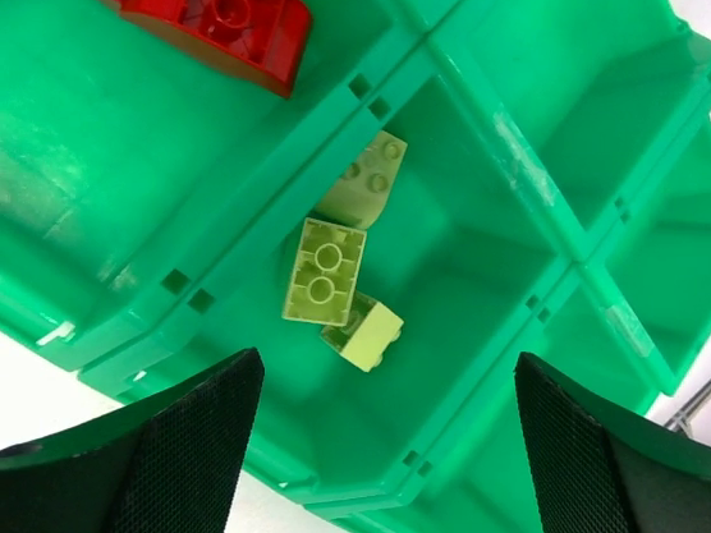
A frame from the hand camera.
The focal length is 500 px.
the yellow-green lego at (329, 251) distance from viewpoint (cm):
23.2
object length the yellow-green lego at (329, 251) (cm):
4.7
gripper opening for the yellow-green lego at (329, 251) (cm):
2.9
